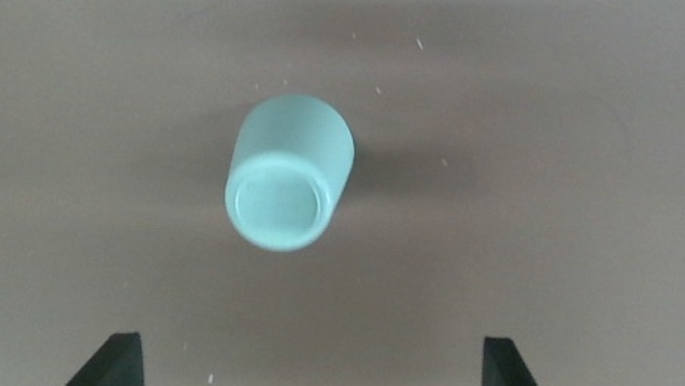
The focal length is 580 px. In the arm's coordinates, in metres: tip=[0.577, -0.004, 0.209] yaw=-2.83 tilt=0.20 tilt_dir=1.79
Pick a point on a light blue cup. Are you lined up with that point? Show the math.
Light blue cup: at (291, 161)
Spot straight below the gripper: (340, 146)
Error right in the picture: about -0.023 m
Error up in the picture: about 0.009 m (as if seen from straight overhead; perspective puts the point's pixel below the landing spot)
Picture right, in the arm's axes = (cos(yaw), sin(yaw)) = (cos(-2.83), sin(-2.83)) = (-0.952, -0.307)
Picture up, in the arm's axes = (-sin(yaw), cos(yaw)) = (0.307, -0.952)
Move = error right * picture right + error up * picture up = -0.023 * (-0.952, -0.307) + 0.009 * (0.307, -0.952) = (0.025, -0.002) m
Goal = tip + move = (0.577, -0.004) + (0.025, -0.002) = (0.602, -0.006) m
Distance to move = sqrt(0.025^2 + (-0.002)^2) = 0.025 m
Lined up (within 0.02 m)? 0.025 >= 0.02, so no
